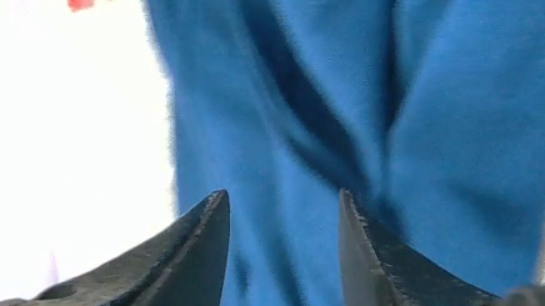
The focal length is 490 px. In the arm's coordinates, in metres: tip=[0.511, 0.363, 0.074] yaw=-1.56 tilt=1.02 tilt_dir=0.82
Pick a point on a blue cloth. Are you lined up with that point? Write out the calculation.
Blue cloth: at (366, 5)
Where the gripper would land if lowered straight down: (366, 175)
Error right in the picture ≈ -0.001 m
Error up in the picture ≈ 0.057 m
Picture right, in the arm's axes = (cos(yaw), sin(yaw)) = (cos(-1.56), sin(-1.56)) = (0.011, -1.000)
Picture up, in the arm's axes = (-sin(yaw), cos(yaw)) = (1.000, 0.011)
Move = error right * picture right + error up * picture up = -0.001 * (0.011, -1.000) + 0.057 * (1.000, 0.011) = (0.057, 0.002) m
Goal = tip + move = (0.511, 0.363) + (0.057, 0.002) = (0.568, 0.365) m
Length of the move = sqrt(0.057^2 + 0.002^2) = 0.057 m
Lined up (within 0.02 m)? 0.057 >= 0.02, so no
